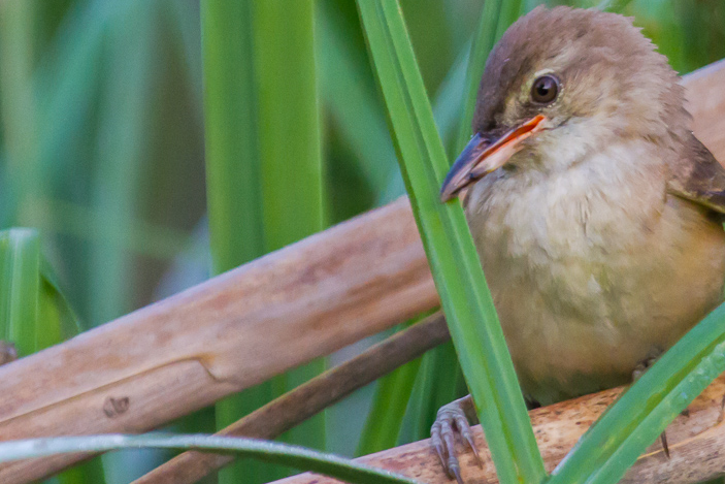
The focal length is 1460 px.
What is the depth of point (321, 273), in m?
0.318
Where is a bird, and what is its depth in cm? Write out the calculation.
Location: (587, 208)
Edge pixels: (579, 394), (600, 10)
Size in pixels = √((600 − 579)² + (394 − 10)²) = 385 px
True size ≈ 8.2 cm
Distance from the camera = focal length × true size ÷ size in pixels = 1460 × 8.2 ÷ 385 = 31.1 cm
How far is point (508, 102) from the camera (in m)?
0.306
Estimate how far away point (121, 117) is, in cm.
41.9
